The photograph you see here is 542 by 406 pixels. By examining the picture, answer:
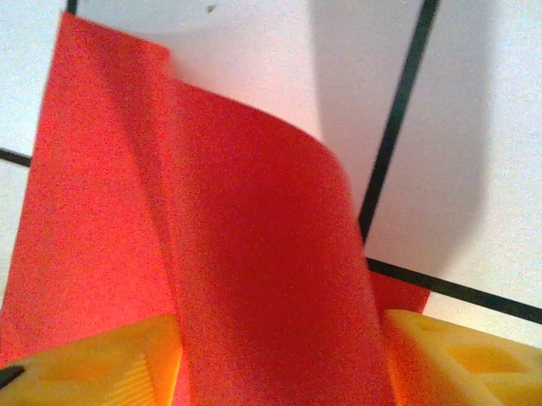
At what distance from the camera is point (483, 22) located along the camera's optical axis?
0.08 metres

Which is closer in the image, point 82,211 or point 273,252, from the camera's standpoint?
point 273,252

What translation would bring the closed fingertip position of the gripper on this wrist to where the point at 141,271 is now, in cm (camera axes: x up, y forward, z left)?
(1.3, 1.4, 4.4)

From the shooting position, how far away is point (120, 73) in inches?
3.90

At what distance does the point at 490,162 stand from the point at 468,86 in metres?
0.02

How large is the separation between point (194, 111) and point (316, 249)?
0.05 m

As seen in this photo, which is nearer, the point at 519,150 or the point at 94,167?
the point at 519,150

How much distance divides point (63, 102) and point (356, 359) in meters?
0.12

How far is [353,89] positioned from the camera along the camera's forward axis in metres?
0.09

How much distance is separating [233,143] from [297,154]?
17mm

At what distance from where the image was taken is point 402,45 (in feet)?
0.27

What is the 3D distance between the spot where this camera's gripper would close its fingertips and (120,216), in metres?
0.06

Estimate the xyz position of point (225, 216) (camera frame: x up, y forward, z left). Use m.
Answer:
(-0.002, 0.087, 0.012)

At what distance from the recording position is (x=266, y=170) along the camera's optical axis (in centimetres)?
8.6

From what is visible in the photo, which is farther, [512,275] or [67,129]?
[67,129]

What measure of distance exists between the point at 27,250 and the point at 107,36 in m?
0.08

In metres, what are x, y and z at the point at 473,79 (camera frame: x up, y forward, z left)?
(0.031, 0.080, -0.049)

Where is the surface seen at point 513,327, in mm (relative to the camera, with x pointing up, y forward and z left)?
(-32, 86, -63)

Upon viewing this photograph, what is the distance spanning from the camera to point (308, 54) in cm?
8.7

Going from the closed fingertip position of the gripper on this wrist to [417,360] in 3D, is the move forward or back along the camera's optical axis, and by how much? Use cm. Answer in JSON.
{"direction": "back", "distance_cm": 2.4}

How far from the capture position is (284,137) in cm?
8.8

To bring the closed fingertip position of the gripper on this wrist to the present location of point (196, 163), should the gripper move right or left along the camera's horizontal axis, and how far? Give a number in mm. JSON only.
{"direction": "left", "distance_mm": 22}

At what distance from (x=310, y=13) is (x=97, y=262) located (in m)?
0.10

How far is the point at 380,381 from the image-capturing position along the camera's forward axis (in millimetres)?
84

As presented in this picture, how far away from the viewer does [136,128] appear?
101mm
